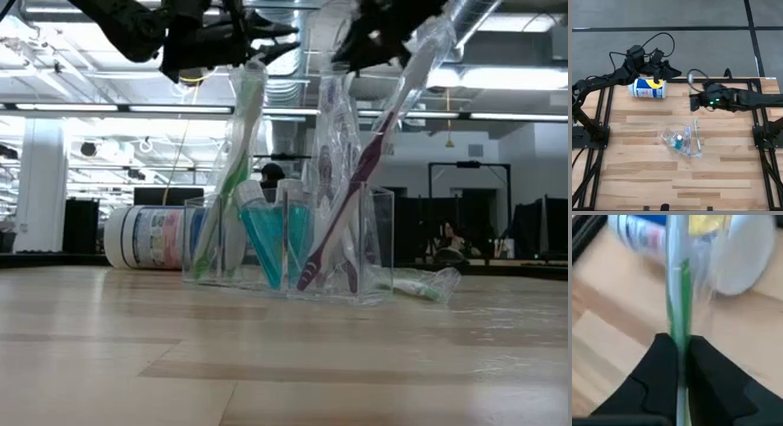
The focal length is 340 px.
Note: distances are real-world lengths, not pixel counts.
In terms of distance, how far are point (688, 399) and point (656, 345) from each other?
0.056 feet

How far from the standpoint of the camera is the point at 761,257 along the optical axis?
0.408 meters

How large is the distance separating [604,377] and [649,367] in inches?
15.30

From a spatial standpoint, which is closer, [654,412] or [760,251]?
[654,412]

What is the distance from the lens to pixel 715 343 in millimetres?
412

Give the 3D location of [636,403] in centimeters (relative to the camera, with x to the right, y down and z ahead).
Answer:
(-0.8, 1.6, 6.5)

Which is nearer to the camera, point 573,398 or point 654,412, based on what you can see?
point 654,412

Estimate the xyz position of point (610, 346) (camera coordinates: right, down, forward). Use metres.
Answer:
(-0.095, 0.037, 0.475)

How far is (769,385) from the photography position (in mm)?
365

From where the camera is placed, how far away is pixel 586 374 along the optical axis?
1.540 feet

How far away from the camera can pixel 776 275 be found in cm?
42.1

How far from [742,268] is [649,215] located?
133 mm

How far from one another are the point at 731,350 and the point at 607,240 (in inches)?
12.73

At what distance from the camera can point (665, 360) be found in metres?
0.086

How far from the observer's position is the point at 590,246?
1.985 ft

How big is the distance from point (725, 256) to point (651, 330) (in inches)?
6.17

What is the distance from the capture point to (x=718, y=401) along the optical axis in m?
0.070

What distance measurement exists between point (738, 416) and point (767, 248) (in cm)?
37.6

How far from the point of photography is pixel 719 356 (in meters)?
0.091

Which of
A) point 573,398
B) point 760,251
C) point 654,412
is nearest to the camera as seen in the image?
point 654,412

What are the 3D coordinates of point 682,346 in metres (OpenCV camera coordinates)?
(0.001, 0.007, 0.098)

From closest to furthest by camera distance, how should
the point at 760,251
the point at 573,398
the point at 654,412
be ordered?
1. the point at 654,412
2. the point at 760,251
3. the point at 573,398
